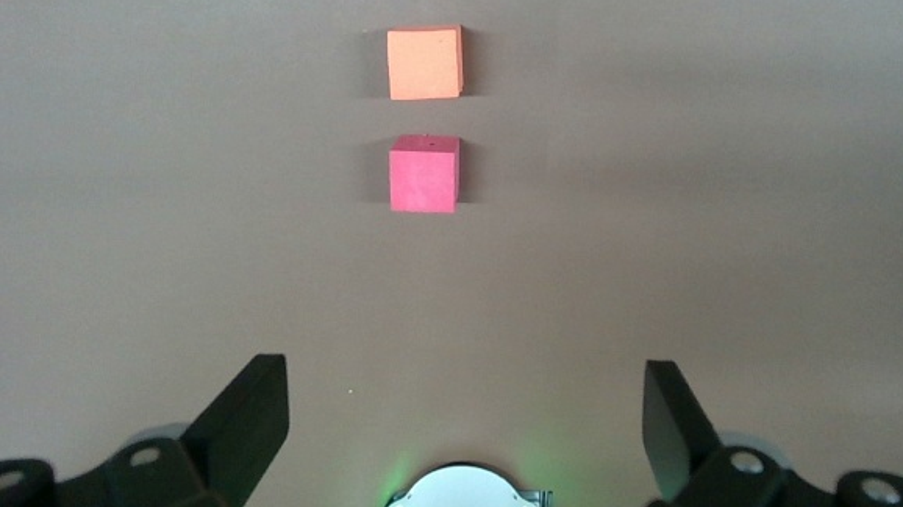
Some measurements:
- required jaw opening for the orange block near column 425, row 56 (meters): 0.064
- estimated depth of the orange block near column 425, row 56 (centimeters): 52.3
